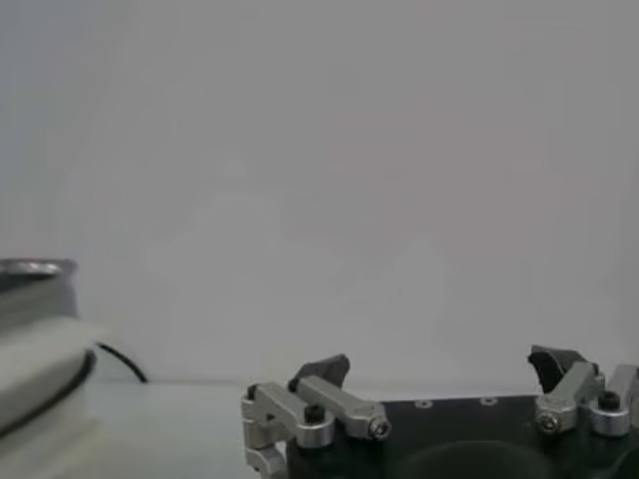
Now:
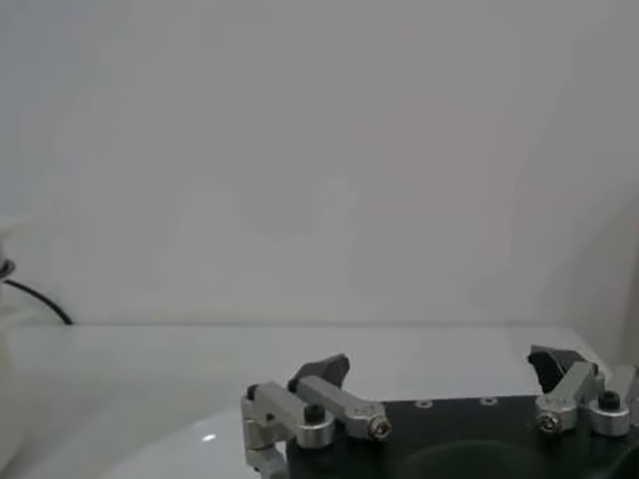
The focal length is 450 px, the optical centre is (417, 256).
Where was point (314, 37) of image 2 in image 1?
[389, 86]
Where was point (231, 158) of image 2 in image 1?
[303, 214]
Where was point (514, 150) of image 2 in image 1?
[609, 198]
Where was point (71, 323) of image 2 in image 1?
[146, 380]
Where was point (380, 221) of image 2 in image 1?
[458, 277]
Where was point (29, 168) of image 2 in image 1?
[109, 227]
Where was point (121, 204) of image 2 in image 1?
[194, 262]
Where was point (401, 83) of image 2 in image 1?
[482, 130]
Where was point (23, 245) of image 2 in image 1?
[103, 303]
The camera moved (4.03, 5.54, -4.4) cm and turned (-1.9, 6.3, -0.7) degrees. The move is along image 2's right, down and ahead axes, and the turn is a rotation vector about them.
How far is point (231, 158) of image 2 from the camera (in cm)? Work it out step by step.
In image 1: (303, 214)
Lens distortion: small
Corrected for the turn = (303, 214) rotated by (1.9, -6.3, 0.7) degrees = (249, 195)
Disparity in y = 195 - 158 = 37 px
Pixels from centre = 195 - 256 = -61 px
Depth = (focal length × move down - pixels from centre × move ahead) / disparity = (450 × 5.54 - (-61) × (-4.4)) / 37 = (2493 - 268.4) / 37 = 2224.6 / 37 = 60.1 cm
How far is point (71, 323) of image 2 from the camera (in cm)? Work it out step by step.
In image 1: (146, 380)
Lens distortion: small
Corrected for the turn = (146, 380) rotated by (1.9, -6.3, 0.7) degrees = (75, 369)
Disparity in y = 369 - 323 = 46 px
Pixels from centre = 369 - 256 = 113 px
Depth = (focal length × move down - pixels from centre × move ahead) / disparity = (450 × 5.54 - 113 × (-4.4)) / 46 = (2493 - (-497.2)) / 46 = 2990.2 / 46 = 65.0 cm
